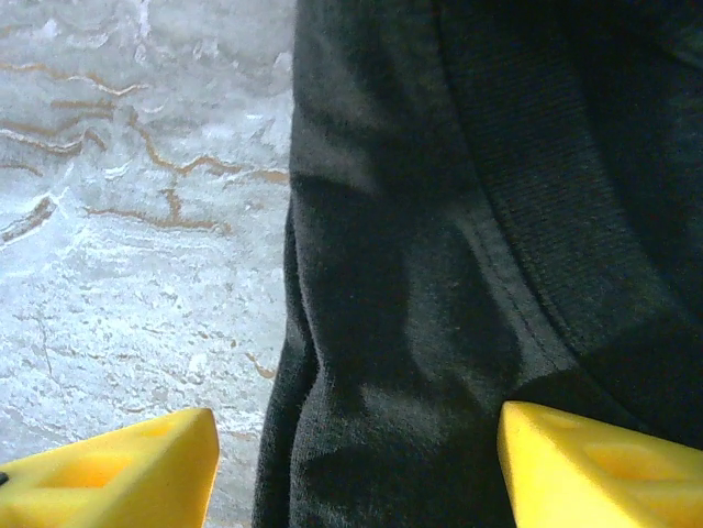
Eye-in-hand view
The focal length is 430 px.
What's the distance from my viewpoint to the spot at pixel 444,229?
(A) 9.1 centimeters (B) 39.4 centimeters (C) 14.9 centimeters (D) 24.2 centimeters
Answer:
(A)
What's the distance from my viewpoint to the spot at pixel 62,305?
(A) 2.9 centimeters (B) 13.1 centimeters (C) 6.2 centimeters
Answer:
(B)
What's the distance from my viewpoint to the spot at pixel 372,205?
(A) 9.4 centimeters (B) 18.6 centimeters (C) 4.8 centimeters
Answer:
(A)
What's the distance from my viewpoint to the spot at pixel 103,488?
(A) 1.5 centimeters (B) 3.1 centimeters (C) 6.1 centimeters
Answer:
(C)
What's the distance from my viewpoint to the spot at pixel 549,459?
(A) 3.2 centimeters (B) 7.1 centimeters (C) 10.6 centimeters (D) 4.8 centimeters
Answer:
(B)
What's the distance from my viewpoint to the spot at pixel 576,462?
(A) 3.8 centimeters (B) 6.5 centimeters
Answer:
(B)
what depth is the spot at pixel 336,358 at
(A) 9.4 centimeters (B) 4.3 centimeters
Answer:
(A)
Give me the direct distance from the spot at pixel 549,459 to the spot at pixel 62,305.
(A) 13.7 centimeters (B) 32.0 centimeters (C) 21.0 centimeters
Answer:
(A)
